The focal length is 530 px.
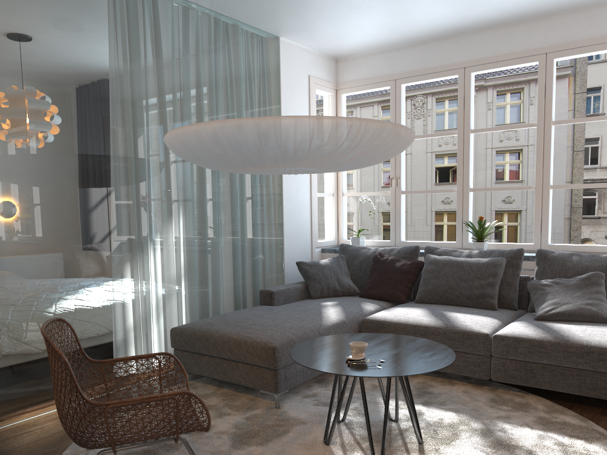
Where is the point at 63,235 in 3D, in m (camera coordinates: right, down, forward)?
(-1.48, 0.05, 3.30)

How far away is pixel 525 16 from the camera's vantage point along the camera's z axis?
15.1 feet

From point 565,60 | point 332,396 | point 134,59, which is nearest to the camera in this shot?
point 332,396

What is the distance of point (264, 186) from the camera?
4841 mm

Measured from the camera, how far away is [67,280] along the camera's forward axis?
3.31 meters

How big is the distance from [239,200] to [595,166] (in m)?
57.1

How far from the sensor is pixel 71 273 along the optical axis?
3338 mm

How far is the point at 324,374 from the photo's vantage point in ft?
12.6

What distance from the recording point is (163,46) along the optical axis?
12.9 ft

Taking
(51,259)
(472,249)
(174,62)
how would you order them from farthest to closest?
(472,249) → (174,62) → (51,259)

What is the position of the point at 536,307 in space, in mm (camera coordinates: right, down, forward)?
(1642, 566, 3746)

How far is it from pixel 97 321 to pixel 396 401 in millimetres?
1990

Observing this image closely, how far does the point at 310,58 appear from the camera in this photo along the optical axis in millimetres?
5403

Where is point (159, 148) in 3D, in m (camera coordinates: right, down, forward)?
(-1.04, -0.57, 3.90)

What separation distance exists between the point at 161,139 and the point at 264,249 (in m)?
1.42

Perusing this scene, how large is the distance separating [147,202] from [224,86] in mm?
1249

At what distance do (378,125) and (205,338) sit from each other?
1808 mm

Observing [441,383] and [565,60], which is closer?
[441,383]

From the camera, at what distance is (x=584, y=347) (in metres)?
3.06

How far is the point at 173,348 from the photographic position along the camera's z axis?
13.1ft

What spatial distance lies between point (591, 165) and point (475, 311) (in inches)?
2243

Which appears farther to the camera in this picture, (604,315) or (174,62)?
(174,62)
